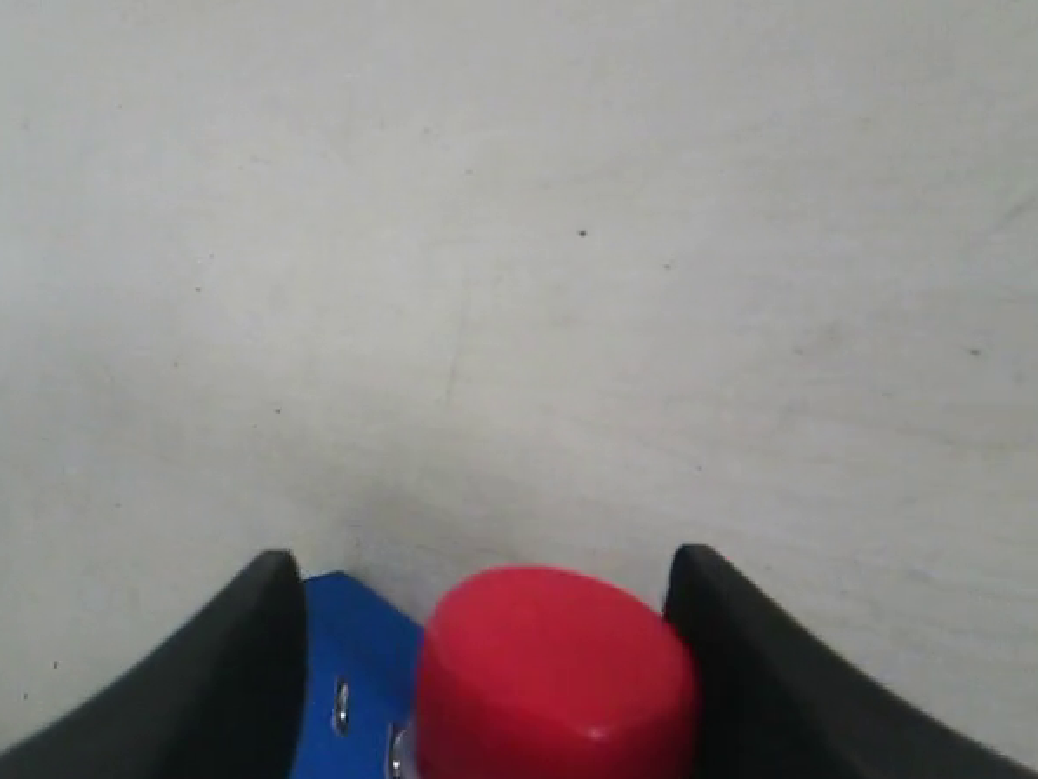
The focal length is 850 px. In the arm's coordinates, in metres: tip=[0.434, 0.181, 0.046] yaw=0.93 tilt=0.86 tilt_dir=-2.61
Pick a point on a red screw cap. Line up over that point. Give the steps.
Red screw cap: at (552, 694)
Spot straight below the gripper: (687, 546)
Gap right in the image ≈ 0.028 m (as if seen from straight overhead; perspective puts the point's pixel left of the landing spot)
Gap up in the image ≈ 0.001 m
Image right, in the arm's axes = (cos(yaw), sin(yaw)) = (cos(0.93), sin(0.93)) = (0.598, 0.802)
Image up, in the arm's axes = (-sin(yaw), cos(yaw)) = (-0.802, 0.598)
Move = gap right · image right + gap up · image up = 0.028 · (0.598, 0.802) + 0.001 · (-0.802, 0.598) = (0.016, 0.023) m
Target = tip + move = (0.434, 0.181) + (0.016, 0.023) = (0.450, 0.204) m
Length of the move = √(0.016² + 0.023²) = 0.028 m
Lined up to begin with (within 0.02 m)? 0.028 ≥ 0.02, so no
